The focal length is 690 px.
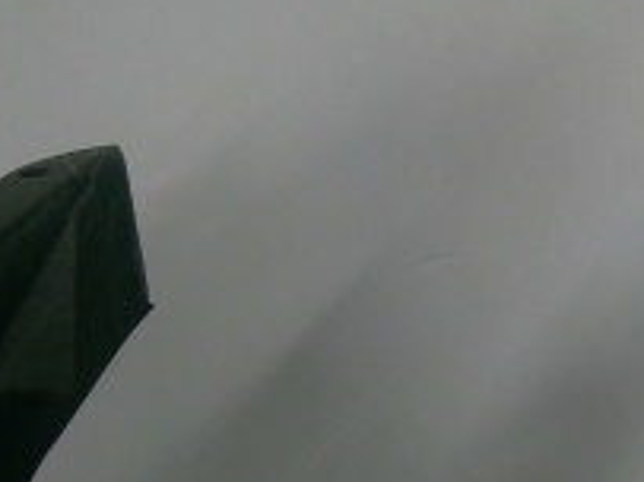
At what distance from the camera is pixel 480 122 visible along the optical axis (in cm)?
13.8

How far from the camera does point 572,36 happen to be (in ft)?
0.467

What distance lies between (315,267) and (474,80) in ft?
0.170

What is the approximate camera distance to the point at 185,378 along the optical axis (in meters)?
0.127

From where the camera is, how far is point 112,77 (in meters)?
0.150

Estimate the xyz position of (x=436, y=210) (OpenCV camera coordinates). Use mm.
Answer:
(22, -6, 132)

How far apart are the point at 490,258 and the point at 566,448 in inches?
1.44

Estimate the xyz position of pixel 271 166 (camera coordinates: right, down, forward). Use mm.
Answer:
(-9, -15, 139)

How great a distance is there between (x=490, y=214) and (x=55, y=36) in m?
0.099

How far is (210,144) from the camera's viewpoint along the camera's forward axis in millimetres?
142

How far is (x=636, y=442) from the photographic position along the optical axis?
113 millimetres

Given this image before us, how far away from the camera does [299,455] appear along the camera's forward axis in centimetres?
12.0

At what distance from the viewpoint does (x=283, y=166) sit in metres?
0.139

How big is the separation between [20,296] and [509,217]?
0.285 feet

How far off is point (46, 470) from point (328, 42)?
0.096 metres

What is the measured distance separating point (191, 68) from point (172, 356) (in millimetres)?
60

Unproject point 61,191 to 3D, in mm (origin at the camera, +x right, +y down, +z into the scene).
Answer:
(-27, -5, 80)

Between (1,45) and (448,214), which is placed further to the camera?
(1,45)

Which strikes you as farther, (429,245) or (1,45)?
(1,45)

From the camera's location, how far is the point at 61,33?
0.511 ft

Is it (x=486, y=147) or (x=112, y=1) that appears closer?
(x=486, y=147)
